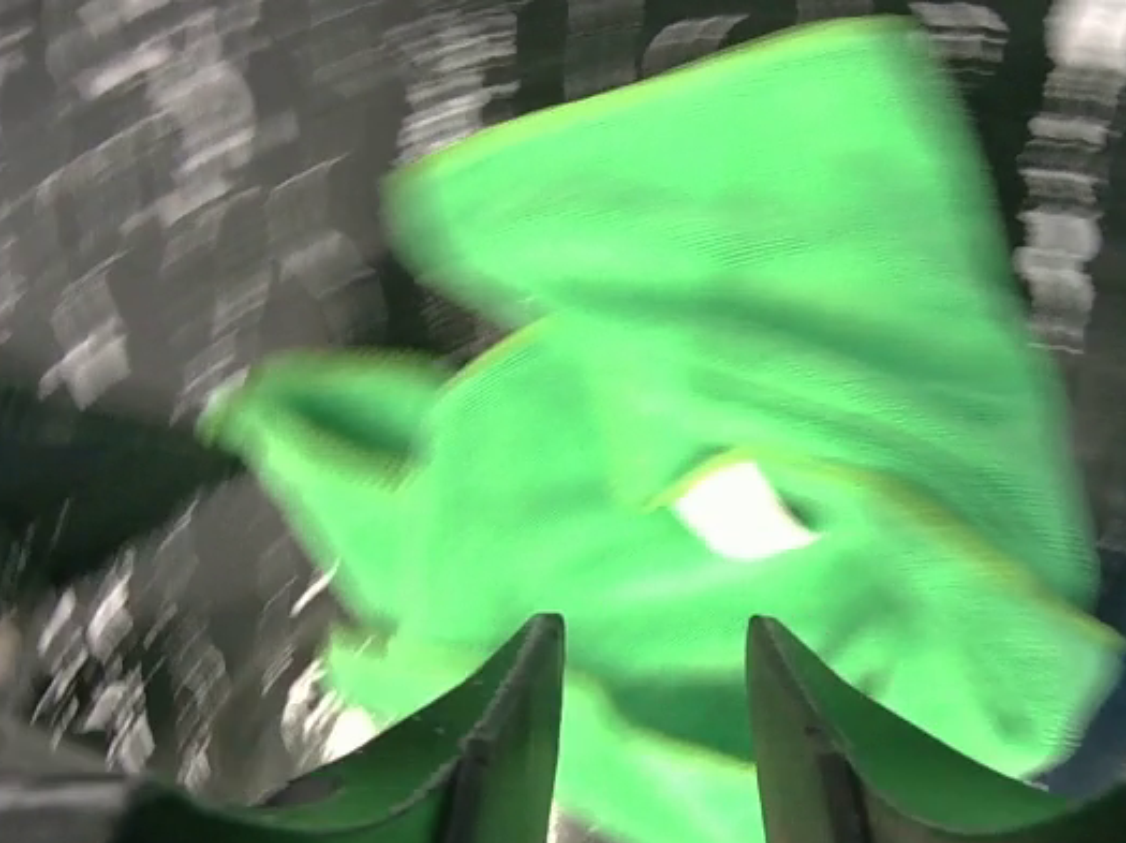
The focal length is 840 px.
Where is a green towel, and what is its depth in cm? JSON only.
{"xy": [771, 397], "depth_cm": 24.5}
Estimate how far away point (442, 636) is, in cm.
28.1
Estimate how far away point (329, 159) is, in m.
0.290
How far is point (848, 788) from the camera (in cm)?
7.5
